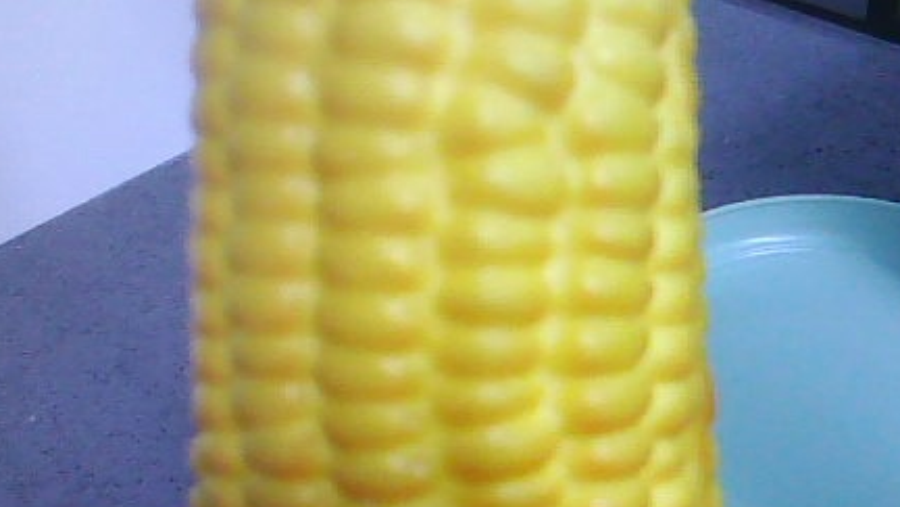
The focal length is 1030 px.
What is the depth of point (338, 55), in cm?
7.2
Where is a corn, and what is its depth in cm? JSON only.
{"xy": [459, 501], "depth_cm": 7.6}
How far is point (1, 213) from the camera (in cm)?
59.8
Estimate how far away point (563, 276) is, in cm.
7.5
